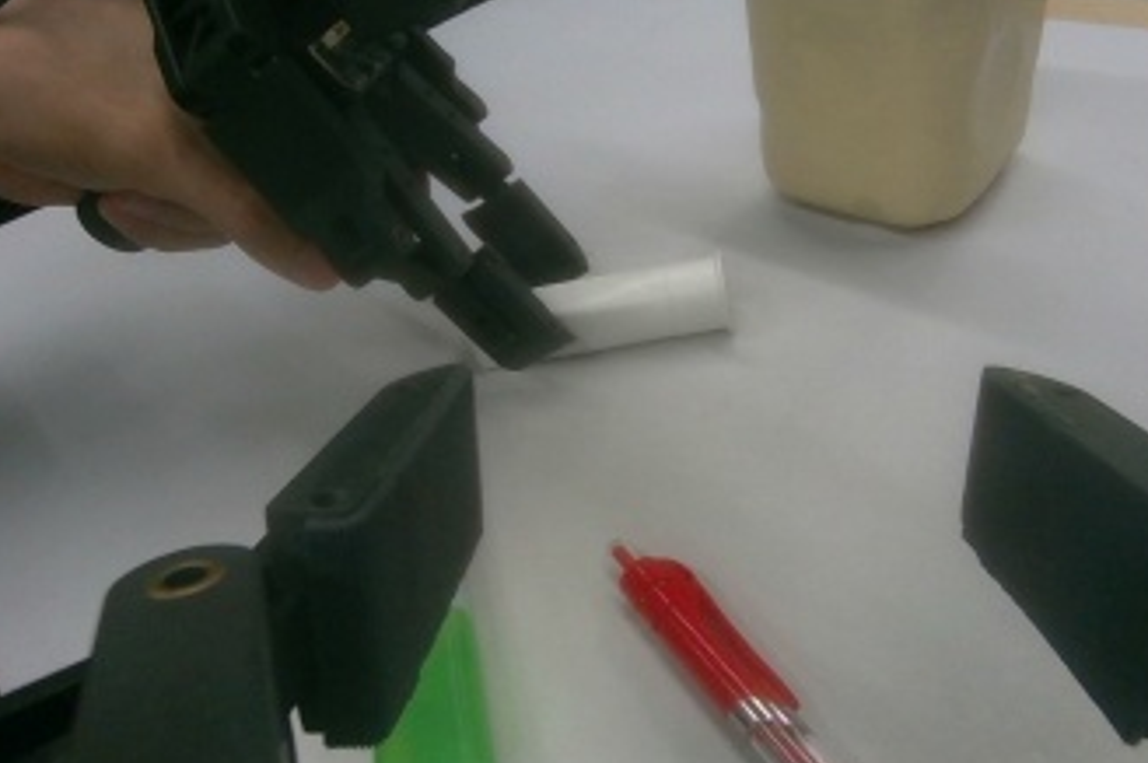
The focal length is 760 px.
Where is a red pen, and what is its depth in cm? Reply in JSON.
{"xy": [750, 694], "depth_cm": 15.9}
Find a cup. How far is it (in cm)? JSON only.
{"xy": [894, 22], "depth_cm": 22.7}
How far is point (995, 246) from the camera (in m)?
0.267
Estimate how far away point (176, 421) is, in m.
0.275
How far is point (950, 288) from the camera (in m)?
0.254
